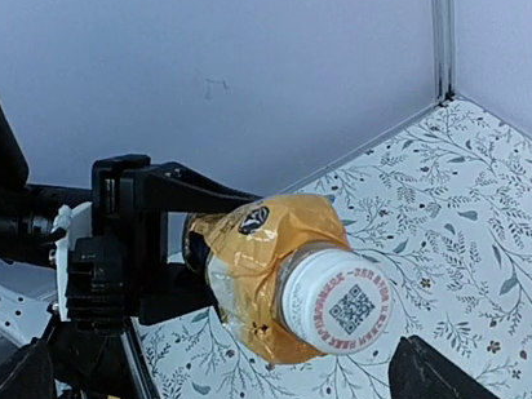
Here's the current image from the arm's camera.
**Would the white cap remain out ahead of the end effector after it moves 0.4 in forward? Return a boolean.**
True

**left or right for the white cap
Tell me briefly.**
My answer: right.

